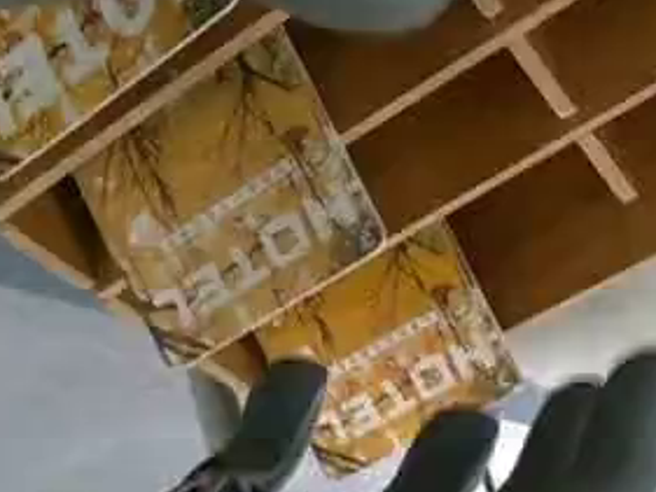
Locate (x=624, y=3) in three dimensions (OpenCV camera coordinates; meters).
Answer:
(0.055, -0.045, 0.188)

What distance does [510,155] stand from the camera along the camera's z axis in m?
0.193

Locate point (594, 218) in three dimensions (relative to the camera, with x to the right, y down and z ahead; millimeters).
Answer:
(56, -6, 210)

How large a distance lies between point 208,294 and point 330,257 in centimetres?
2.7

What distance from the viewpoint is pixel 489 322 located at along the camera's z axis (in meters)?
0.213

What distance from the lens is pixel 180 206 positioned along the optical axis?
201 mm

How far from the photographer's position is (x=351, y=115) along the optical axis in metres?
0.186

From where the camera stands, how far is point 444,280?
21.7 cm

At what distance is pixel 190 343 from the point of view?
0.200 m

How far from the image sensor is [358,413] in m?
0.228

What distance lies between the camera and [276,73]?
0.191 metres

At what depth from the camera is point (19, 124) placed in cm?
16.8

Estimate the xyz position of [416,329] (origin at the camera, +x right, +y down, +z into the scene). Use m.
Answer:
(0.020, 0.018, 0.221)
